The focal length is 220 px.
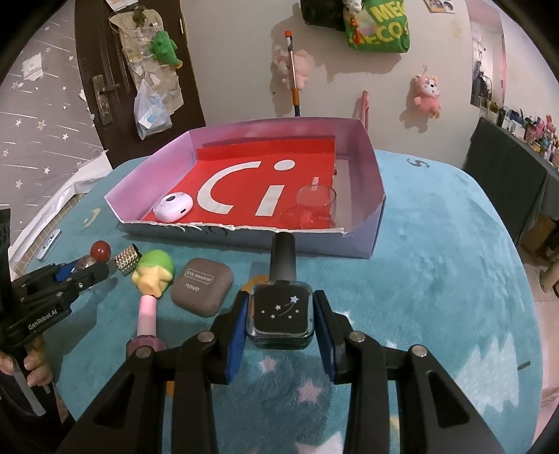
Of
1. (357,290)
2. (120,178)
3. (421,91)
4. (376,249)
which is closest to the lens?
(357,290)

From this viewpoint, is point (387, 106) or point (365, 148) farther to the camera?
point (387, 106)

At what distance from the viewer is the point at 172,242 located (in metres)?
0.227

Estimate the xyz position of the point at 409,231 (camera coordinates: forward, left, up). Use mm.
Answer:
(197, -137, 11)

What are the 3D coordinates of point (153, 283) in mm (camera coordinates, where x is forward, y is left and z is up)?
(162, 111, -36)

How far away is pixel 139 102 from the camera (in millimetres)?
685

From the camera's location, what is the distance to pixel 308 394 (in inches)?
4.43

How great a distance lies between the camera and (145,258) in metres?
0.169

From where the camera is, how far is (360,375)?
0.056m

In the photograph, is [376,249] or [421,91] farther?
[421,91]

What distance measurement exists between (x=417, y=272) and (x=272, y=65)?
1.299 meters

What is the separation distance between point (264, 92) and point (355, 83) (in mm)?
542

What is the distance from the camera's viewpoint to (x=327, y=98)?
0.998m

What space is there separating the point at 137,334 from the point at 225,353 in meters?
0.119

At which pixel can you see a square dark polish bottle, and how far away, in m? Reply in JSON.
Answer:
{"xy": [282, 313], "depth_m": 0.103}

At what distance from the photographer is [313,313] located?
10.4 cm

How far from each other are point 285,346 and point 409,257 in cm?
14.5

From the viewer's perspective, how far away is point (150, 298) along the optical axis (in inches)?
6.39

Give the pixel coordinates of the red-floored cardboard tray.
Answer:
(374, 195)

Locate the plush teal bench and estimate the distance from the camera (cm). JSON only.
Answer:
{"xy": [437, 272], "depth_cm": 15.7}
